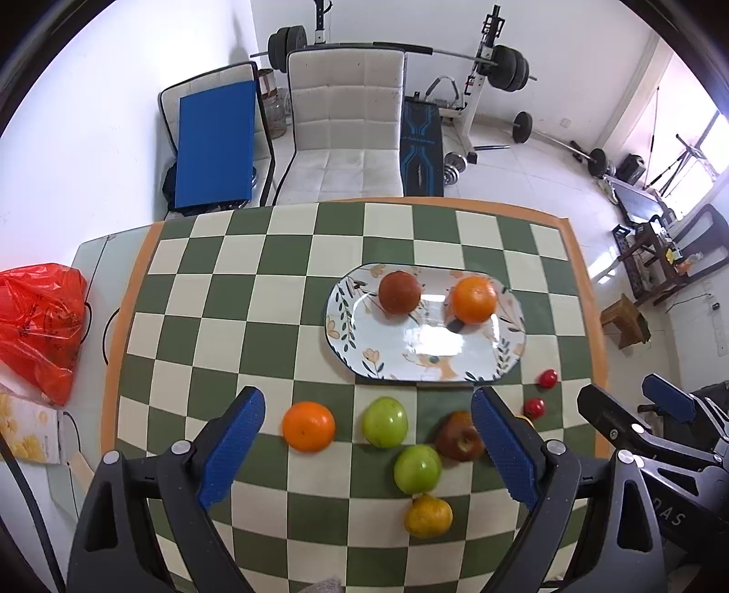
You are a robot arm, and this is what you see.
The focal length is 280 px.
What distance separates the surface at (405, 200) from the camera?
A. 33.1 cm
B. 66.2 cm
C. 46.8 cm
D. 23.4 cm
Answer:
C.
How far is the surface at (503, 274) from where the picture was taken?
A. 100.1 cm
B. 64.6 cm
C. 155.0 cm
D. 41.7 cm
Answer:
D.
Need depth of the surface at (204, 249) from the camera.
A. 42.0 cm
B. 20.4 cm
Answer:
A.
